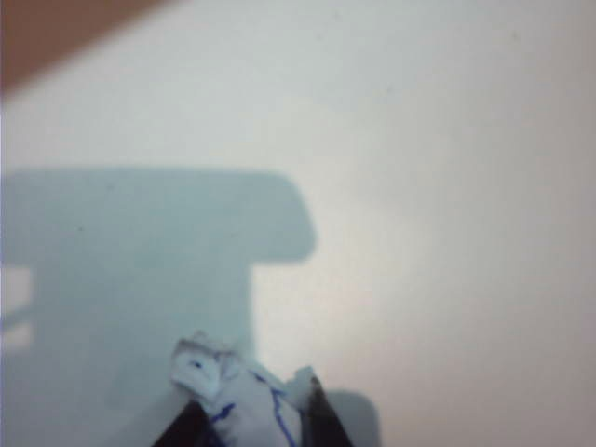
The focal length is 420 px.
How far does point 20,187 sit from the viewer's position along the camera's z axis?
4.27 inches

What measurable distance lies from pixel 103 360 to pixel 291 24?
103 millimetres

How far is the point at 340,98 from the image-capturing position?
0.393 ft

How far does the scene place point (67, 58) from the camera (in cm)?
11.3

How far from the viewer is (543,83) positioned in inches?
5.00

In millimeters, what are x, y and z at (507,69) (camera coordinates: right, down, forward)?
(60, -46, 126)

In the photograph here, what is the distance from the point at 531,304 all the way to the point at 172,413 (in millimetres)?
101

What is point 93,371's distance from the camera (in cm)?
10.6

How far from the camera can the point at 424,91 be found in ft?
0.40

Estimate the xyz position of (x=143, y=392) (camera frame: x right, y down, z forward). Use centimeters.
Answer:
(-4.1, 4.2, 10.7)

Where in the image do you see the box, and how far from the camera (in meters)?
[47, 32], 0.113 meters

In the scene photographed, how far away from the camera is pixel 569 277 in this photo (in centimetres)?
12.2

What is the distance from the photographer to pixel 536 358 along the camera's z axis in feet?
0.39

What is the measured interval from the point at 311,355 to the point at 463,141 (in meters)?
0.07

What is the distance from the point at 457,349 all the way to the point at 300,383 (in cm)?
4.4
